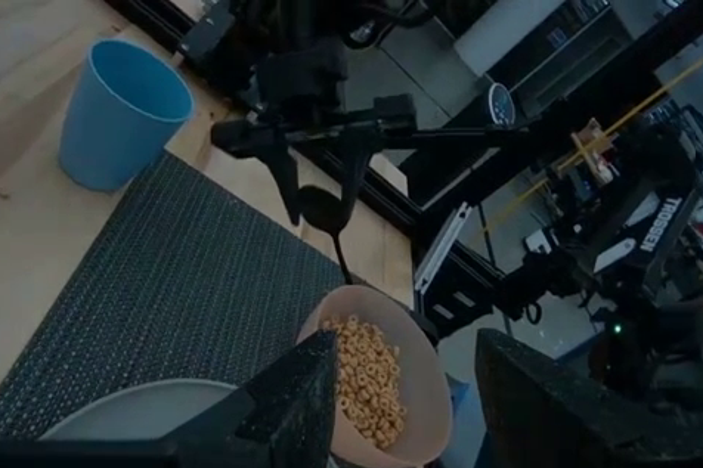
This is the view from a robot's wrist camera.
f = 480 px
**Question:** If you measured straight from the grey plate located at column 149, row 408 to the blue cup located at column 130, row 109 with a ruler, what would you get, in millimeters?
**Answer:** approximately 206 mm

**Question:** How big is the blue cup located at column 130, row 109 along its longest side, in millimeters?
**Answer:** approximately 118 mm

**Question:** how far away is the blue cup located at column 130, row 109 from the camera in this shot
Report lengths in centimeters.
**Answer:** approximately 33.0 cm

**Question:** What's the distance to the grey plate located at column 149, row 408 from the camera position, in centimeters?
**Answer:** approximately 32.1 cm

